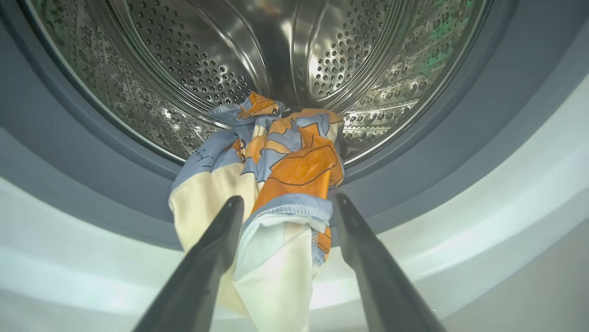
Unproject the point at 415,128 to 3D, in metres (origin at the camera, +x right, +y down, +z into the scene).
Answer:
(0.111, -0.030, 0.204)

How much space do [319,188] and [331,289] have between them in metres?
0.116

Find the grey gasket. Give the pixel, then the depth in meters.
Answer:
(460,115), 0.161 meters

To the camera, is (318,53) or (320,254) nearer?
(320,254)

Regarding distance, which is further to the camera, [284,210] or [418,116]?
[418,116]

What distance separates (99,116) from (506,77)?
0.882ft

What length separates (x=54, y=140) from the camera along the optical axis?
11.7cm

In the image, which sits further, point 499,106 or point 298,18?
point 298,18

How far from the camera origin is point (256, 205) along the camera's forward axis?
15.7 centimetres

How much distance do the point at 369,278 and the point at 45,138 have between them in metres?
0.168

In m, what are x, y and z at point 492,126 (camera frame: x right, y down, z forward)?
(0.124, -0.022, 0.136)

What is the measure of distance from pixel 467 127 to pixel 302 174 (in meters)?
0.121

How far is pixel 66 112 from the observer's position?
0.132m

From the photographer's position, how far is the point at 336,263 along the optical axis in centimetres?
20.5

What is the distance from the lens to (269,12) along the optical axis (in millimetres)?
354

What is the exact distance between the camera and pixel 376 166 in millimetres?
210

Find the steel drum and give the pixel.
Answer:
(207, 60)

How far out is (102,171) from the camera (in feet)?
0.456

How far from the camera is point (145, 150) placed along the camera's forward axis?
18.3cm

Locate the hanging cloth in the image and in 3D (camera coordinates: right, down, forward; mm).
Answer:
(276, 175), at (-14, 12, 179)
